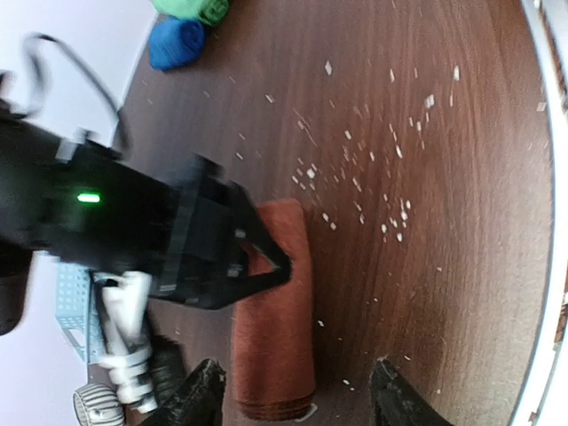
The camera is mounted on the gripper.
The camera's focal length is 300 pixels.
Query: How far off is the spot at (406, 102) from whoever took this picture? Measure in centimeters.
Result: About 20.5 centimetres.
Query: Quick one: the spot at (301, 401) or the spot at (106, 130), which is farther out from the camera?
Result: The spot at (106, 130).
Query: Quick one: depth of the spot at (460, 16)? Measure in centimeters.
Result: About 18.3 centimetres.
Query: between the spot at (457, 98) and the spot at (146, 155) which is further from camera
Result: The spot at (146, 155).
